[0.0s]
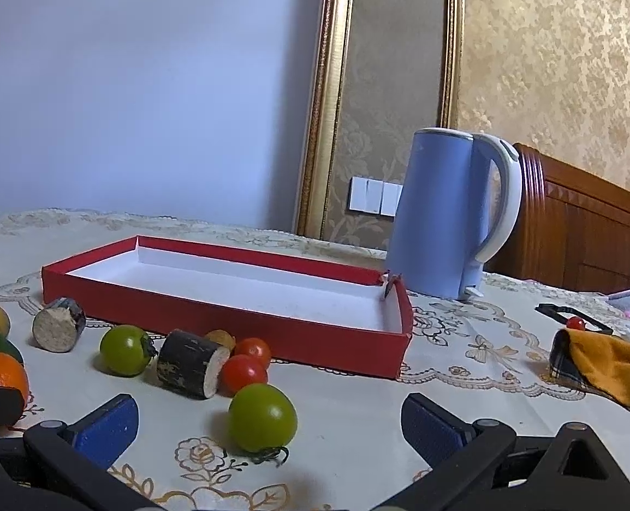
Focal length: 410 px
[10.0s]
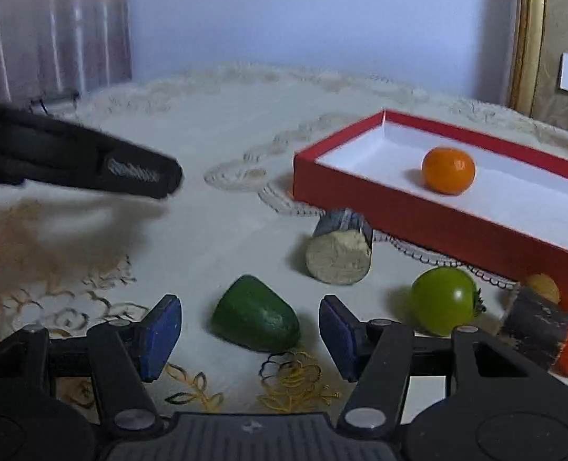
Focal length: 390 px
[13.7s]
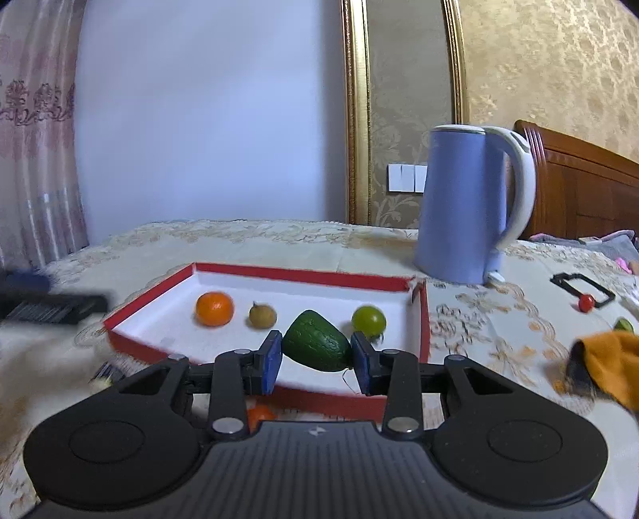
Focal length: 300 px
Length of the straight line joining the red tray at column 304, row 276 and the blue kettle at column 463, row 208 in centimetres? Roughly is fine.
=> ~24 centimeters
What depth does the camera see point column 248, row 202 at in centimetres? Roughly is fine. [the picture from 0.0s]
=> ~114 centimeters
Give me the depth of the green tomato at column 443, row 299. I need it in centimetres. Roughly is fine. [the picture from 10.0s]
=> ~17 centimeters
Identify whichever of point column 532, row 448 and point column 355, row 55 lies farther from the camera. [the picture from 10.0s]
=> point column 355, row 55
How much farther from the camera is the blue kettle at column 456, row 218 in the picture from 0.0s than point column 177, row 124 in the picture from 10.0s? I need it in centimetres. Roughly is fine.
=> 8 centimeters
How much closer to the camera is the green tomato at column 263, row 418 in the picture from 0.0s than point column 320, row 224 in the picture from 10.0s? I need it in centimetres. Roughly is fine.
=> 3 centimeters
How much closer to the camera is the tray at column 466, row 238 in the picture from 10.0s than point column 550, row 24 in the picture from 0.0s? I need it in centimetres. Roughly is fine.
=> 88 centimeters
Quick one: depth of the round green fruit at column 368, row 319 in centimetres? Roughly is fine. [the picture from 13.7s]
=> ~28 centimeters
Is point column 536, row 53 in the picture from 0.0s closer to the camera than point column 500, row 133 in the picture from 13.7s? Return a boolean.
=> false
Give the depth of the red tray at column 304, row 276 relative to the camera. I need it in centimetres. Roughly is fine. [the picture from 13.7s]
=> ~38 centimeters
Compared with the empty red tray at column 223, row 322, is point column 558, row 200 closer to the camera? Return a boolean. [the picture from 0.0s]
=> false
